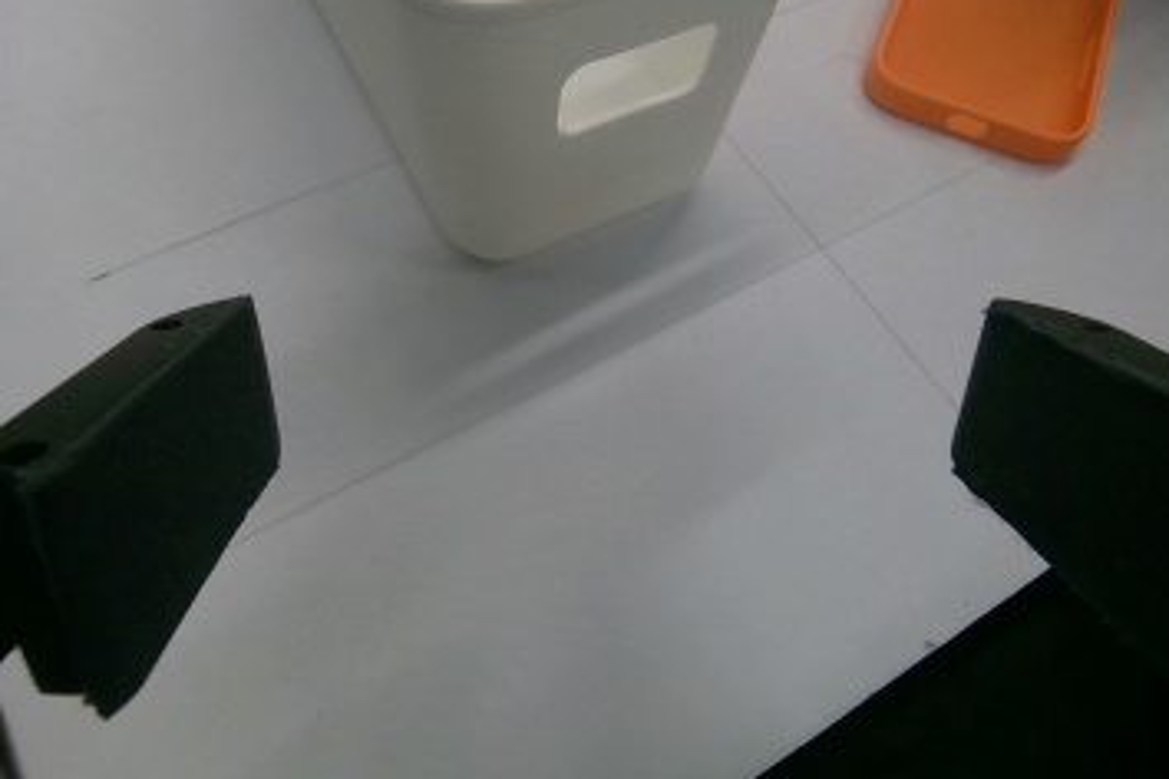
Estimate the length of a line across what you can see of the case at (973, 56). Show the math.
Physical span: about 7.6 cm
Edges: (881, 38), (1101, 82)
Apparent span = sqrt((1101 - 881)^2 + (82 - 38)^2) = 224 px
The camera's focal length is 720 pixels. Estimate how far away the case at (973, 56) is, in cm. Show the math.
Depth = focal length * physical span / apparent span = 720 * 7.6 / 224 = 24.4 cm
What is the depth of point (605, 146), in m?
0.180
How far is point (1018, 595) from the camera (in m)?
0.180
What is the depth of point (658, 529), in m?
0.182
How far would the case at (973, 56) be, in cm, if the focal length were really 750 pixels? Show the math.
Depth = focal length * physical span / apparent span = 750 * 7.6 / 224 = 25.4 cm
